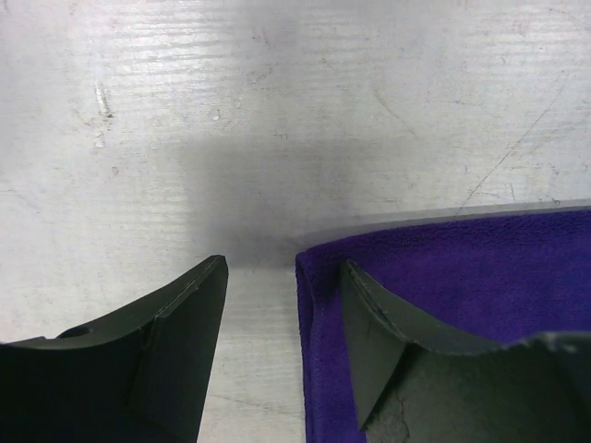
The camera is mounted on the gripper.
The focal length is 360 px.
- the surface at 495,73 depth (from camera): 13.9 centimetres
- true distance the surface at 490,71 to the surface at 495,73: 0.2 centimetres
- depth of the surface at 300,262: 16.2 centimetres
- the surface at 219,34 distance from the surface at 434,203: 11.1 centimetres
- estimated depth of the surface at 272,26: 12.7 centimetres
